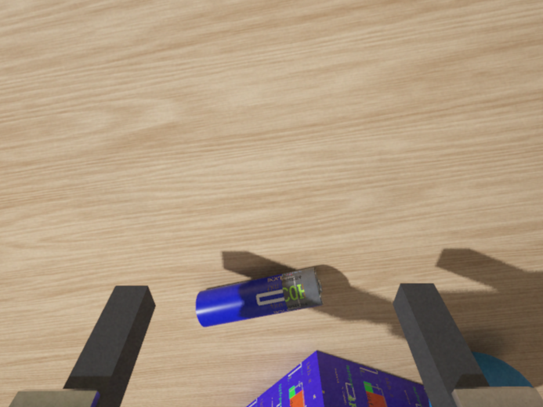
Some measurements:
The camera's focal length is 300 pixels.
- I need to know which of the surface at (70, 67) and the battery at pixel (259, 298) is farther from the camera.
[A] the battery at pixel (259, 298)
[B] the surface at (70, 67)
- [A] the battery at pixel (259, 298)
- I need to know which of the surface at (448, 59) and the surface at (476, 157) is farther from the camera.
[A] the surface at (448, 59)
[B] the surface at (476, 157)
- [B] the surface at (476, 157)
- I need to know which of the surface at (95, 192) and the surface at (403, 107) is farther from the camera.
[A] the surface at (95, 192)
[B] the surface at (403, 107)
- [A] the surface at (95, 192)
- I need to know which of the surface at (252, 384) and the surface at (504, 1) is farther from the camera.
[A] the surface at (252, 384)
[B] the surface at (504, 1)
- [A] the surface at (252, 384)
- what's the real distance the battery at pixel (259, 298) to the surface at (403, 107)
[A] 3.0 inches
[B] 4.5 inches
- [B] 4.5 inches
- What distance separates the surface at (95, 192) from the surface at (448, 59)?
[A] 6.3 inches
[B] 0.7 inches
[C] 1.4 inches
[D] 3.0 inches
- [A] 6.3 inches
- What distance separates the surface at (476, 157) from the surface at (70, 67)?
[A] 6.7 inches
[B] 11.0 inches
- [A] 6.7 inches
